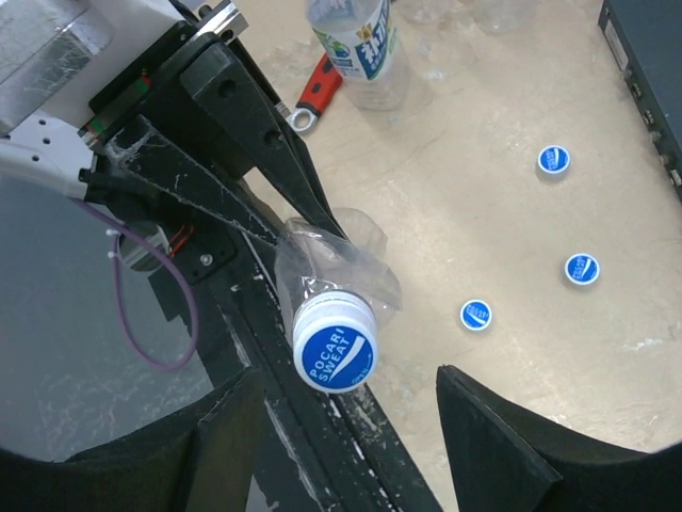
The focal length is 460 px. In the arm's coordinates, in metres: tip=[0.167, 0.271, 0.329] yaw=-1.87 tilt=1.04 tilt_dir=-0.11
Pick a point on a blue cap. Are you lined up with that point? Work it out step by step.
Blue cap: at (583, 267)
Spot straight below the gripper: (363, 377)
Gap right in the image: about 0.125 m
Gap up in the image: about 0.101 m
Image right, in the arm's axes = (cos(yaw), sin(yaw)) = (cos(-1.87), sin(-1.87)) = (-0.295, -0.956)
Image up, in the arm's axes = (-sin(yaw), cos(yaw)) = (0.956, -0.295)
Move = gap right * image right + gap up * image up = 0.125 * (-0.295, -0.956) + 0.101 * (0.956, -0.295) = (0.060, -0.149) m
New position = tip + move = (0.167, 0.271) + (0.060, -0.149) = (0.227, 0.122) m
Length of the move = sqrt(0.060^2 + (-0.149)^2) = 0.161 m
Lined up (within 0.02 m)? 0.161 >= 0.02, so no
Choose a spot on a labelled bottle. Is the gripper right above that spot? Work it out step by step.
Labelled bottle: at (354, 26)
Spot straight below the gripper: (363, 377)
Gap right in the image: about -0.050 m
Gap up in the image: about 0.294 m
Image right, in the arm's axes = (cos(yaw), sin(yaw)) = (cos(-1.87), sin(-1.87)) = (-0.295, -0.956)
Image up, in the arm's axes = (-sin(yaw), cos(yaw)) = (0.956, -0.295)
Move = gap right * image right + gap up * image up = -0.050 * (-0.295, -0.956) + 0.294 * (0.956, -0.295) = (0.296, -0.039) m
New position = tip + move = (0.167, 0.271) + (0.296, -0.039) = (0.463, 0.232) m
Length of the move = sqrt(0.296^2 + (-0.039)^2) = 0.299 m
Lined up (within 0.02 m)? 0.299 >= 0.02, so no
